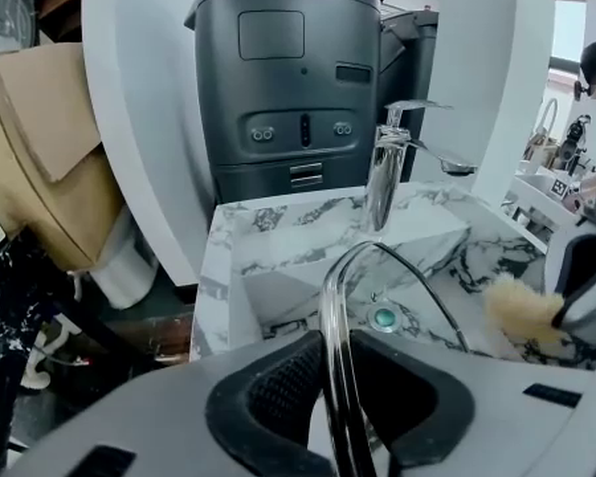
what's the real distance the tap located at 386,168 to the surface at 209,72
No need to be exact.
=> About 21 inches.
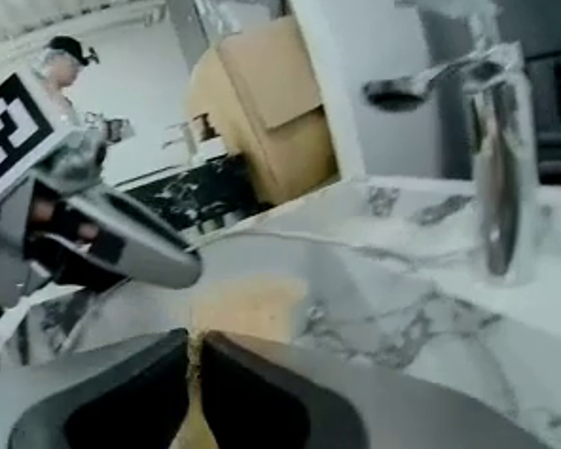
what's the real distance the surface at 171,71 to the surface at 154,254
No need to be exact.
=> About 145 inches.
